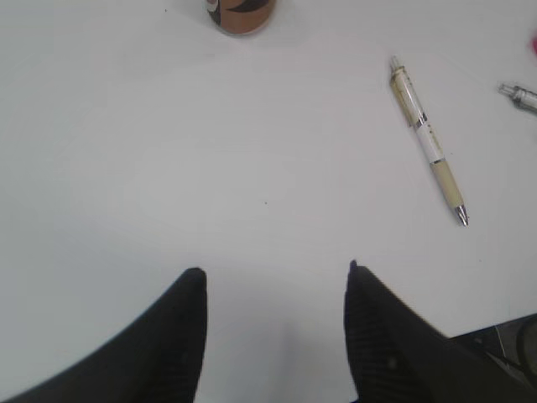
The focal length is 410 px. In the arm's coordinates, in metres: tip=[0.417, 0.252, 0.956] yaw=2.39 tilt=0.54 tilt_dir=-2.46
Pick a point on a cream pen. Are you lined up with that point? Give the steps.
Cream pen: pixel (428, 143)
Spot straight below the gripper: (250, 273)
Gap right in the image ≈ 0.140 m
Gap up in the image ≈ 0.104 m
Image right, in the arm's axes = (cos(yaw), sin(yaw)) = (cos(2.39), sin(2.39)) = (-0.731, 0.683)
Image up, in the arm's axes = (-sin(yaw), cos(yaw)) = (-0.683, -0.731)
Move = gap right × image right + gap up × image up = 0.140 × (-0.731, 0.683) + 0.104 × (-0.683, -0.731) = (-0.173, 0.020) m
Target = tip + move = (0.417, 0.252) + (-0.173, 0.020) = (0.244, 0.272) m
Length of the move = √((-0.173)² + 0.020²) = 0.174 m
Lined up (within 0.02 m)? 0.174 ≥ 0.02, so no
